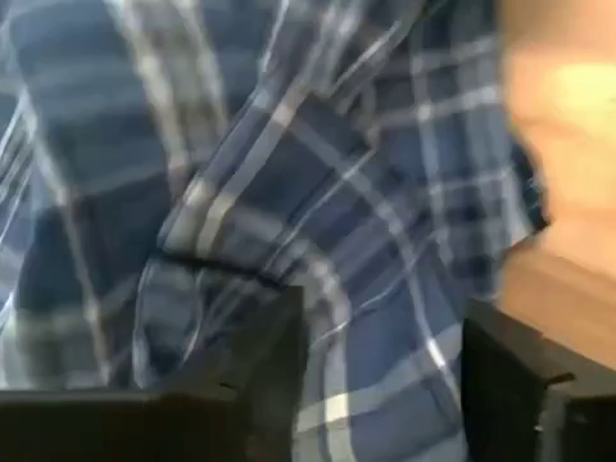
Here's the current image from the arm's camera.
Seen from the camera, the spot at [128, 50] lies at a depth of 4.4 inches.
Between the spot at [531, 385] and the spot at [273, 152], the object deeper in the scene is the spot at [273, 152].
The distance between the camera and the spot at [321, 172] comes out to 4.6 inches.
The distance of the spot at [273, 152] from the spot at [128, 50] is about 1.8 inches.
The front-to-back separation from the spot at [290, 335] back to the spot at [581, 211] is 1.6 inches.
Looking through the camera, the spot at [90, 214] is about 4.4 inches away.
